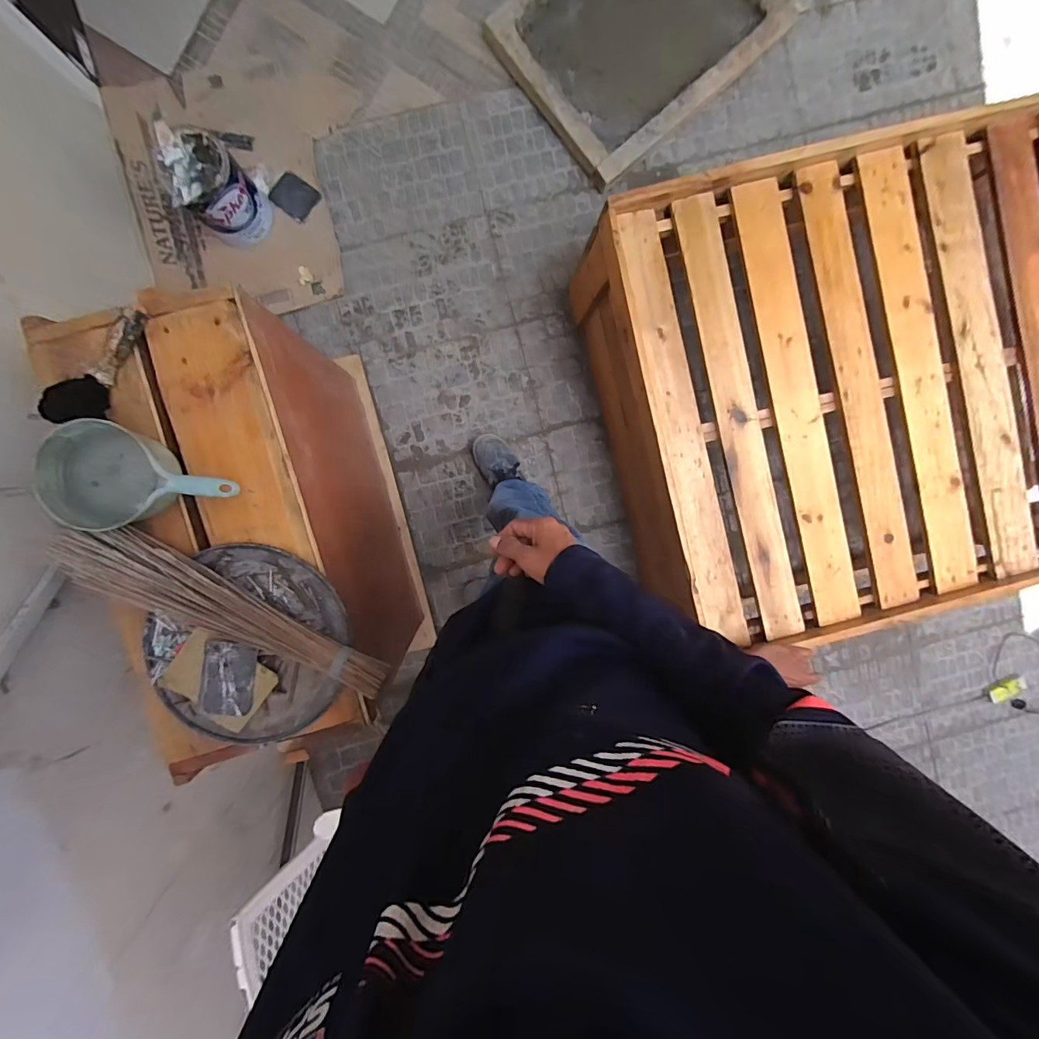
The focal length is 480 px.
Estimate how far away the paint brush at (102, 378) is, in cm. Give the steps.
Edge pixels: (146, 316), (42, 419)
Real size across the line of sight: about 20.3 cm
Size in the image = sqrt((146 - 42)^2 + (419 - 316)^2) = 146 px
Distance from the camera = focal length * real size / size in the image = 480 * 20.3 / 146 = 66.7 cm
